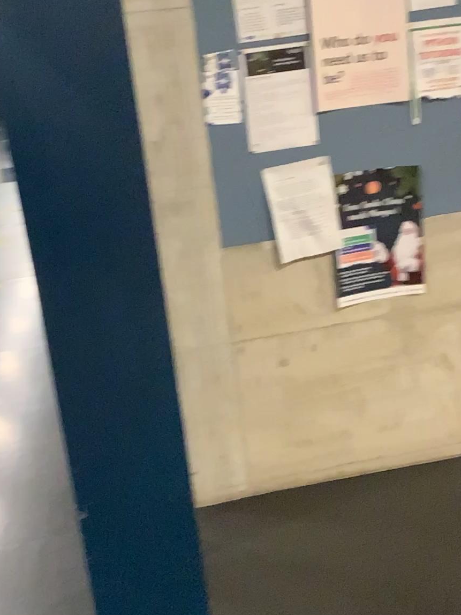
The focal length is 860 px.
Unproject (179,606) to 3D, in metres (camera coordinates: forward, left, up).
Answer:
(1.26, 0.07, -0.44)

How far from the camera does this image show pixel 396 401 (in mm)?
2844

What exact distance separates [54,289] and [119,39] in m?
0.32

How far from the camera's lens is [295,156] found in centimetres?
255

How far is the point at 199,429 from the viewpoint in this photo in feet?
9.04

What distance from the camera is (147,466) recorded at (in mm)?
1189

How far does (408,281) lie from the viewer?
2.71 m

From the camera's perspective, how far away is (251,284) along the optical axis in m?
2.65

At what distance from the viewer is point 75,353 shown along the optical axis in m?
1.13

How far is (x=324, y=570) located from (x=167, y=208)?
1.12m

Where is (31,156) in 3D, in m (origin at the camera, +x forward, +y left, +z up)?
(1.04, 0.24, 0.18)

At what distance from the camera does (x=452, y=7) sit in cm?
249

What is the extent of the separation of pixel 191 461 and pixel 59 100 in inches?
76.9

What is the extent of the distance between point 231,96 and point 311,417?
1.07 metres

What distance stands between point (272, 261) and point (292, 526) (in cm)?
82

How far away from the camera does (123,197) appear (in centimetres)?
108

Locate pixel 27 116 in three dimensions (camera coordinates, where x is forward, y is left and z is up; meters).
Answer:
(1.03, 0.24, 0.23)
